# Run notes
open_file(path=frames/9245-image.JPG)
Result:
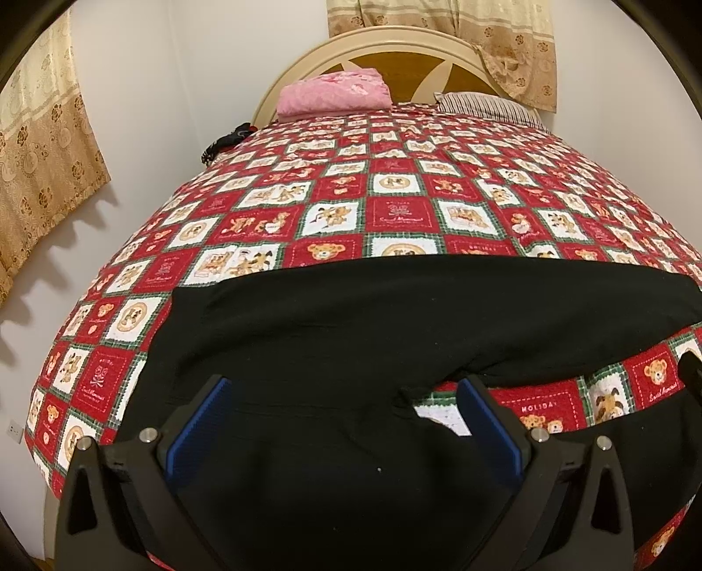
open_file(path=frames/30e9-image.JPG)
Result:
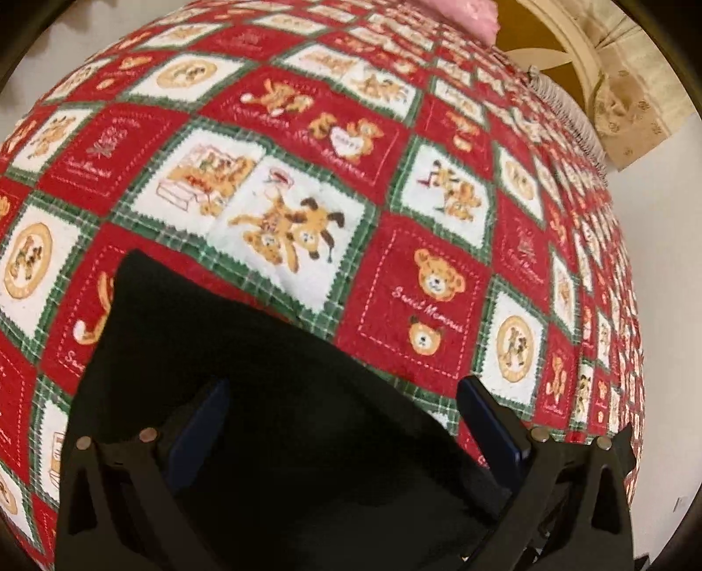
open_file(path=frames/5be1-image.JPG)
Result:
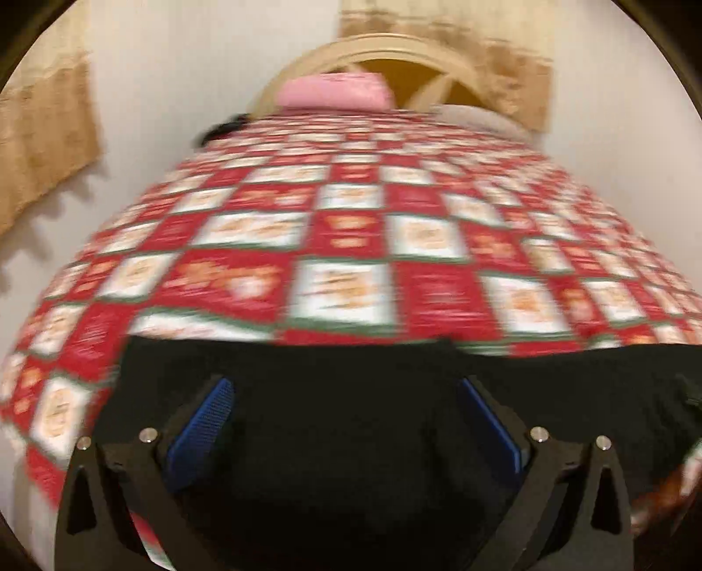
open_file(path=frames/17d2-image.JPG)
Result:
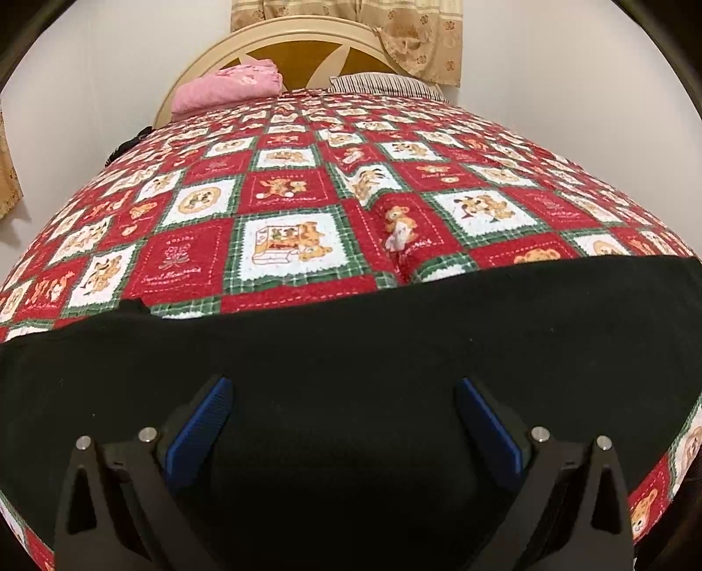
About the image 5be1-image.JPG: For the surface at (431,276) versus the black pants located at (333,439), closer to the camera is the black pants located at (333,439).
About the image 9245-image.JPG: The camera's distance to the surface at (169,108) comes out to 116.6 centimeters.
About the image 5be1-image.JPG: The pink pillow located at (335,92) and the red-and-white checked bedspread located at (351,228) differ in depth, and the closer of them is the red-and-white checked bedspread.
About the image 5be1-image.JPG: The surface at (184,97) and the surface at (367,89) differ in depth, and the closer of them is the surface at (367,89).
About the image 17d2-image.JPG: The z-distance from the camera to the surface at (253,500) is 7.3 centimeters.
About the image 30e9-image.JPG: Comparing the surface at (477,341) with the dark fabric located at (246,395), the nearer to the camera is the dark fabric located at (246,395).
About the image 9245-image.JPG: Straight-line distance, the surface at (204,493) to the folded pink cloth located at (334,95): 143.0 centimeters.
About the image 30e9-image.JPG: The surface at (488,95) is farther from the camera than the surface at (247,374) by 21.3 centimeters.
